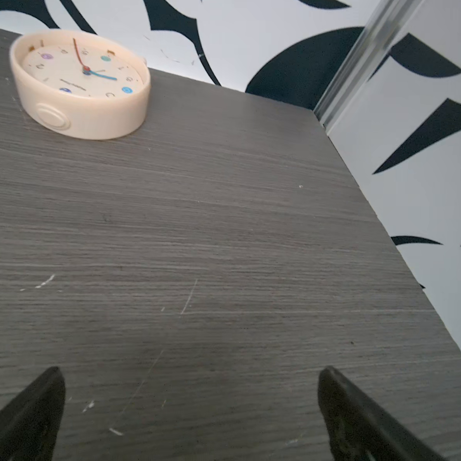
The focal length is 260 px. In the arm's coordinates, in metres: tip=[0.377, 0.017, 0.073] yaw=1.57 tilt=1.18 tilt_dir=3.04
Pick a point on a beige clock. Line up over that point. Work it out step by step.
Beige clock: pixel (80, 85)
Where the gripper would land: (169, 404)
Gap right in the image ≈ -0.095 m
Gap up in the image ≈ 0.211 m
Image right, in the arm's axes = (cos(yaw), sin(yaw)) = (cos(1.57), sin(1.57)) = (0.001, 1.000)
Image up, in the arm's axes = (-sin(yaw), cos(yaw)) = (-1.000, 0.001)
Move = gap right × image right + gap up × image up = -0.095 × (0.001, 1.000) + 0.211 × (-1.000, 0.001) = (-0.211, -0.095) m
New position = tip + move = (0.377, 0.017) + (-0.211, -0.095) = (0.166, -0.078) m
Length of the move = √((-0.211)² + (-0.095)²) = 0.231 m
Lined up to begin with (within 0.02 m)? 0.231 ≥ 0.02, so no
